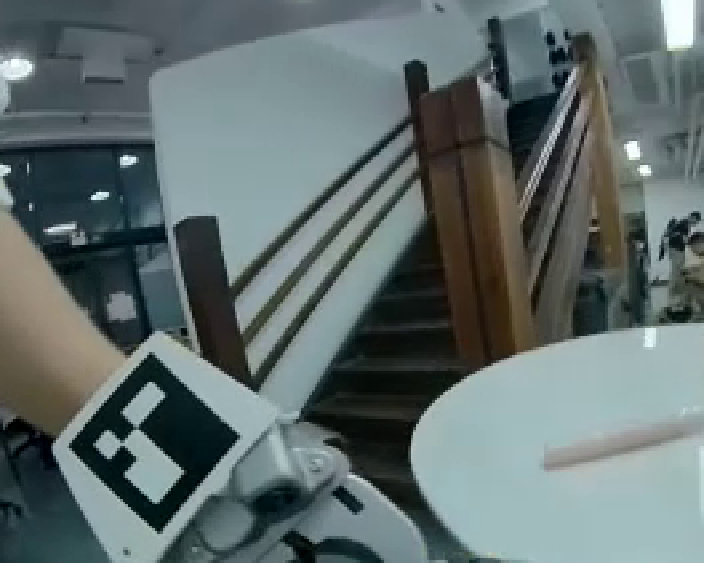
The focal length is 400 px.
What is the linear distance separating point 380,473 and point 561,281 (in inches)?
45.72

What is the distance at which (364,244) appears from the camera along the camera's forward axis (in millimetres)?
2775

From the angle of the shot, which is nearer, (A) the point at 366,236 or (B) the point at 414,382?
(B) the point at 414,382

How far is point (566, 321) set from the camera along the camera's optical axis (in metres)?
1.692

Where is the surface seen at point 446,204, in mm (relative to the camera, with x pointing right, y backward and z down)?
(218, -954, -189)

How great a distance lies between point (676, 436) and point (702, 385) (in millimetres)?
108

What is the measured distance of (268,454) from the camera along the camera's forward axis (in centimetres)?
15.9

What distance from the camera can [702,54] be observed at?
95.30 inches

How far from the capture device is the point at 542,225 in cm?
131.0

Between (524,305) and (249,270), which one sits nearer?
(524,305)

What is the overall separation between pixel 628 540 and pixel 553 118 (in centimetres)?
184.5

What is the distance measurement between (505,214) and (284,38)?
2.367 m

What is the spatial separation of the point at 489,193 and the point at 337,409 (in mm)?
1482

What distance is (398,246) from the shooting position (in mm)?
3045

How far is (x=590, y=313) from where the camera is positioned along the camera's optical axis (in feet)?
6.313

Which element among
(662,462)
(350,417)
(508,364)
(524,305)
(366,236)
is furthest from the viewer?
(366,236)

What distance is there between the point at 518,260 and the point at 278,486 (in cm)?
91.0

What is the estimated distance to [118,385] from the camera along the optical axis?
0.557 ft

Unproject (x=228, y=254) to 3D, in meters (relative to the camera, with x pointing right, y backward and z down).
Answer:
(-0.625, -2.125, -0.140)

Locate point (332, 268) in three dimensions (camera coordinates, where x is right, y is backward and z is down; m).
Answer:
(-0.123, -2.553, -0.082)

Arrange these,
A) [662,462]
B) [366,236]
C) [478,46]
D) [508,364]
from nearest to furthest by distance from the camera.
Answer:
[662,462], [508,364], [366,236], [478,46]

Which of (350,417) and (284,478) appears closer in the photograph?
(284,478)

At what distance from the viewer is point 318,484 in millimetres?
166
